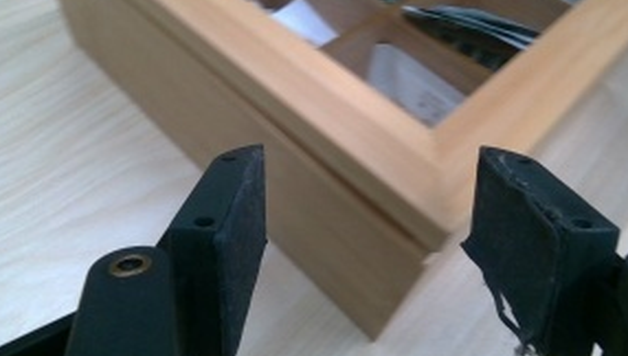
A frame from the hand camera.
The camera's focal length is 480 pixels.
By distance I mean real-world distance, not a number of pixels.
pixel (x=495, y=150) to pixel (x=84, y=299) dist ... 79 millimeters
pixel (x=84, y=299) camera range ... 64 millimeters
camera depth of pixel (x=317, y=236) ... 173 millimeters
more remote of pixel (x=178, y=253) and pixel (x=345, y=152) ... pixel (x=345, y=152)
